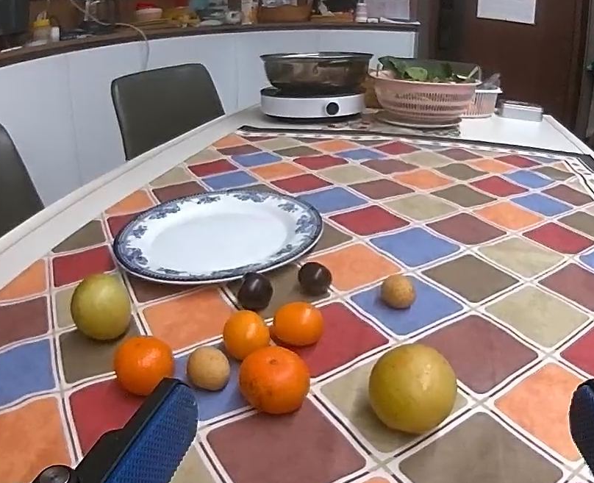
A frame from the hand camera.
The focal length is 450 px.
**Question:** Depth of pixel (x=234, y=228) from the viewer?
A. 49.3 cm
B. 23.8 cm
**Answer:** A

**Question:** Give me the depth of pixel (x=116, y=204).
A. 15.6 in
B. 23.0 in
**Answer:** B

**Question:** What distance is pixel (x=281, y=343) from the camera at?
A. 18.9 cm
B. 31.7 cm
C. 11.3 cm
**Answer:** B

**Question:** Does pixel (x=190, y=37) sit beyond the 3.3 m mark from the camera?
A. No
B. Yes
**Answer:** A

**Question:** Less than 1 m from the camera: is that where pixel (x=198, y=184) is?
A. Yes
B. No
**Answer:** A

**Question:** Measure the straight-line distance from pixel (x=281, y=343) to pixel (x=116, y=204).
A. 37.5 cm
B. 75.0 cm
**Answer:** A

